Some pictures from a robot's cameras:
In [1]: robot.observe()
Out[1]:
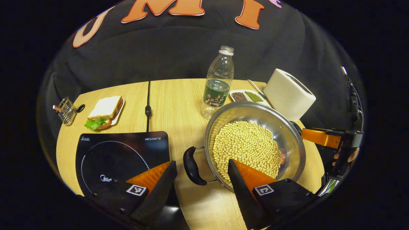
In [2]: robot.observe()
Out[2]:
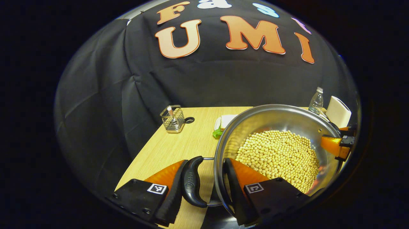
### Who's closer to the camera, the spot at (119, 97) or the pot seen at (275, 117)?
pot seen at (275, 117)

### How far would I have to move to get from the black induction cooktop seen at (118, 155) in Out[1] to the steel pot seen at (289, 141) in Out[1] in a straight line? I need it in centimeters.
42.2

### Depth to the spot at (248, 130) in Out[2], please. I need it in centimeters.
19.4

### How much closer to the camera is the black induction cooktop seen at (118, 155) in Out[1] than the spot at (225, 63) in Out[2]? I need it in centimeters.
31.9

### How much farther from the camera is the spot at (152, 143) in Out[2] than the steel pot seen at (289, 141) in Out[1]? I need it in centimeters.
19.5

